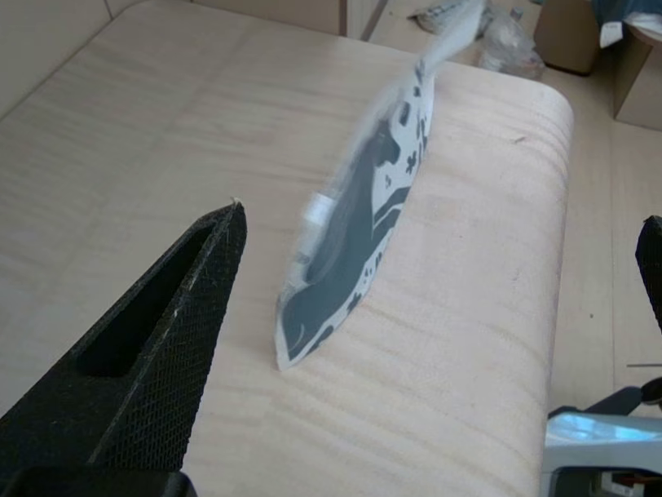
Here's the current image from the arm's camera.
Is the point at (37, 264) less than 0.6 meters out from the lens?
yes
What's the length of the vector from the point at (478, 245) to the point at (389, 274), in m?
0.056 meters
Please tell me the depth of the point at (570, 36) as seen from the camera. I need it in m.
1.459 meters
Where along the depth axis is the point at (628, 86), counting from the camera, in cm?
135.4 centimeters
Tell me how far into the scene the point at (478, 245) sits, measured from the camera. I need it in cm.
29.9 centimeters
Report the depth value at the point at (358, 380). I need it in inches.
9.9 inches
